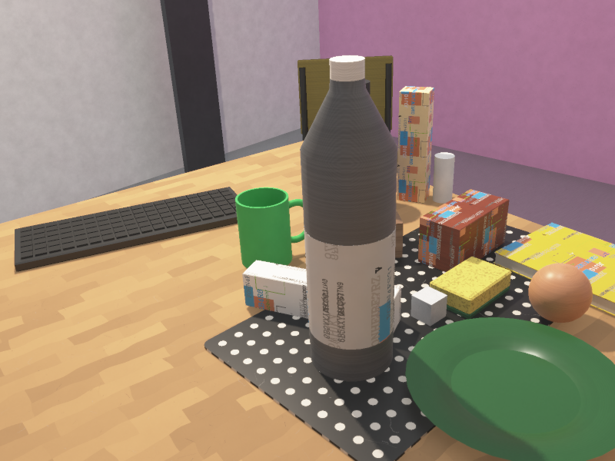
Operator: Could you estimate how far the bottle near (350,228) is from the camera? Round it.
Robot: Somewhere near 53 cm.
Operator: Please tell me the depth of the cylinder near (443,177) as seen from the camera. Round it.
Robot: The depth is 98 cm.
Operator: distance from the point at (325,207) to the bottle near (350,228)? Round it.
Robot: Around 3 cm.
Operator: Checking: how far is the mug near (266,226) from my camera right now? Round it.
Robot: 79 cm.
